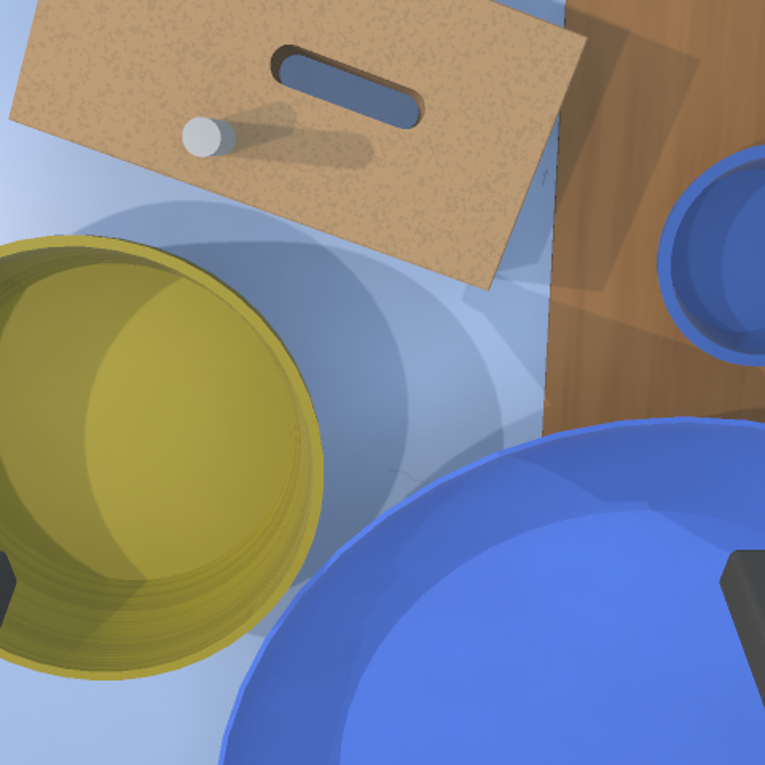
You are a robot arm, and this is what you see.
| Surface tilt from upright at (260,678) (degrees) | 42° |
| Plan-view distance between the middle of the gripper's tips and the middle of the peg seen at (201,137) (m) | 0.075 m |
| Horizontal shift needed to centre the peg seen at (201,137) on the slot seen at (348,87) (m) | 0.036 m |
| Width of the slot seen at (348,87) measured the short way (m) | 0.010 m |
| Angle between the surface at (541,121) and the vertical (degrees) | 90° |
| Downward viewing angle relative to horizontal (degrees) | 75° |
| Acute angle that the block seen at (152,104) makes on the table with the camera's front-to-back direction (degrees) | 65° |
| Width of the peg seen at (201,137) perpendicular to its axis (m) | 0.009 m |
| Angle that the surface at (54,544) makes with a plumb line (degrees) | 90° |
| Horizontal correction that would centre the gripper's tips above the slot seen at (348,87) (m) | 0.077 m |
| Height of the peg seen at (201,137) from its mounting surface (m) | 0.027 m |
